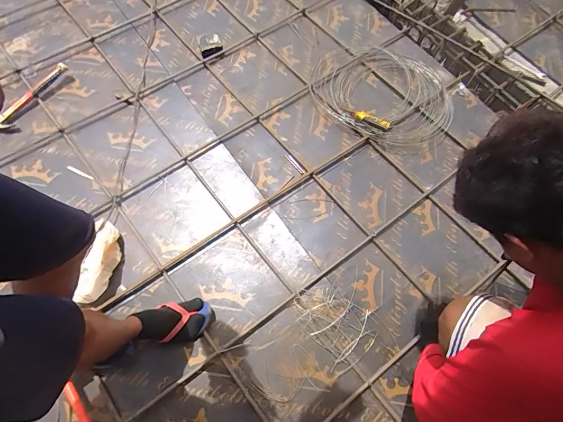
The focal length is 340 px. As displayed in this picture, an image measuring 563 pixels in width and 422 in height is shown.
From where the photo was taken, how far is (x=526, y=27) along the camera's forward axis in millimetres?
1341

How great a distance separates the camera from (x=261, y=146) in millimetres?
1232

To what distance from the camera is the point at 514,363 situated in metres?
0.495

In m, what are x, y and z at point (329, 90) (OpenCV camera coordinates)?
(0.186, -0.460, 1.305)

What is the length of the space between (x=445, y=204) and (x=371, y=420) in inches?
27.29

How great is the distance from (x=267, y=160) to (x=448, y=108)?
698 millimetres

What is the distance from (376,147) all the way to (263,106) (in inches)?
17.62

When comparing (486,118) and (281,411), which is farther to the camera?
(486,118)

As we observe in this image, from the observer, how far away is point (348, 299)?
1005 millimetres

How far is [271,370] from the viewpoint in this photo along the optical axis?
0.934 m

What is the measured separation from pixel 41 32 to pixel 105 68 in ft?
1.530

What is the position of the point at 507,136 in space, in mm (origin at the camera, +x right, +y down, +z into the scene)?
(317, -104, 469)

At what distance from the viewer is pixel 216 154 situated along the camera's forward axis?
1216mm

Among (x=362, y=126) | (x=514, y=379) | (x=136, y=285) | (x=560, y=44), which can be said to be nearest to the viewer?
(x=514, y=379)

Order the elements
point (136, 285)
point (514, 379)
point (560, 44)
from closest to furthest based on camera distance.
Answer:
point (514, 379)
point (136, 285)
point (560, 44)

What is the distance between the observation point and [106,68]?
1.363m

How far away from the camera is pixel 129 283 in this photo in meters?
1.029

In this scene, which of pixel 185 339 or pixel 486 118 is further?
pixel 486 118

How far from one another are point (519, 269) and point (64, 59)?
5.855ft

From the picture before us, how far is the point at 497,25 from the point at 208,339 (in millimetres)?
1628

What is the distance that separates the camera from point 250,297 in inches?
39.99

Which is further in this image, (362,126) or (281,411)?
(362,126)

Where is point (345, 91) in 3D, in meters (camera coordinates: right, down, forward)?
(0.249, -0.466, 1.325)
